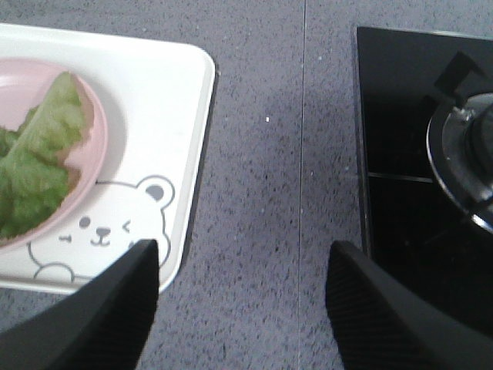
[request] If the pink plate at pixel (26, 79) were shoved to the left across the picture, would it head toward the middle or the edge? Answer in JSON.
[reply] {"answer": "the edge"}
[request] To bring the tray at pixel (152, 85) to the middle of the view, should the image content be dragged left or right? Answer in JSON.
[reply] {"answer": "right"}
